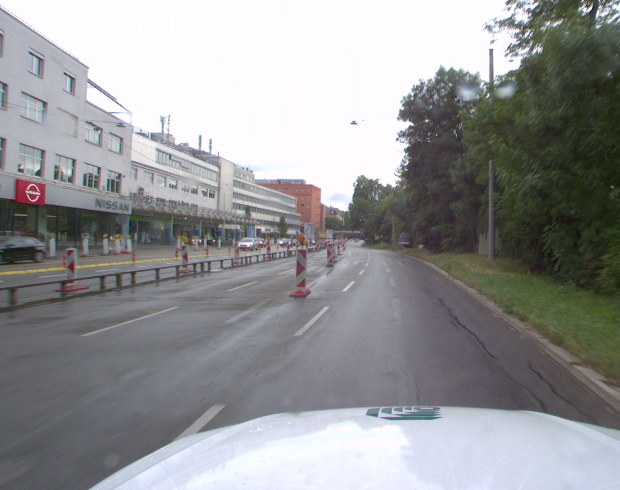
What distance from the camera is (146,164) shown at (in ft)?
262

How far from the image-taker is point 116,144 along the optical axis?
5284 cm

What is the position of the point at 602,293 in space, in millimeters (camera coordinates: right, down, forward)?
(6587, 1079, 9108)

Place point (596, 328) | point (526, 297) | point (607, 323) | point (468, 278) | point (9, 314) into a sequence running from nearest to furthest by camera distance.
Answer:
point (596, 328) → point (607, 323) → point (526, 297) → point (9, 314) → point (468, 278)

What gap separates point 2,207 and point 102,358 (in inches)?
1409

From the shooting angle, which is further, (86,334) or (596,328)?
(86,334)

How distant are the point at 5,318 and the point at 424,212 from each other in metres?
29.3

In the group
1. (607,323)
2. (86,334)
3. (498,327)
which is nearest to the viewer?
(607,323)

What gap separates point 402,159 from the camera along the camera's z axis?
115 ft

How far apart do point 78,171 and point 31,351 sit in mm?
42745

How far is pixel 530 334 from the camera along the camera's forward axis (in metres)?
6.46

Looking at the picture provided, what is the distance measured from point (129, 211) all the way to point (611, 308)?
54.2 metres

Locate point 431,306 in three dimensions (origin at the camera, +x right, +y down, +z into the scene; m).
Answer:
(2.81, 1.37, 9.90)

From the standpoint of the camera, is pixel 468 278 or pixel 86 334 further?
pixel 468 278

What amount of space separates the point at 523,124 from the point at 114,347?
978 cm

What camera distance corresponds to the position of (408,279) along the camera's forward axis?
1691 centimetres

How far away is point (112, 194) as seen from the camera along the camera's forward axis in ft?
173

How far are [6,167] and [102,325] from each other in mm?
33460

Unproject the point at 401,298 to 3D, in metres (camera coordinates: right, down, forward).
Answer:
(2.44, 1.36, 11.42)

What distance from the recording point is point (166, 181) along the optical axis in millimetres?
85828

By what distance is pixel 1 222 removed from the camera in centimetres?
3687

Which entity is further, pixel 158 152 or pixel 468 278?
pixel 158 152

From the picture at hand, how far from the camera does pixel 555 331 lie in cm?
599
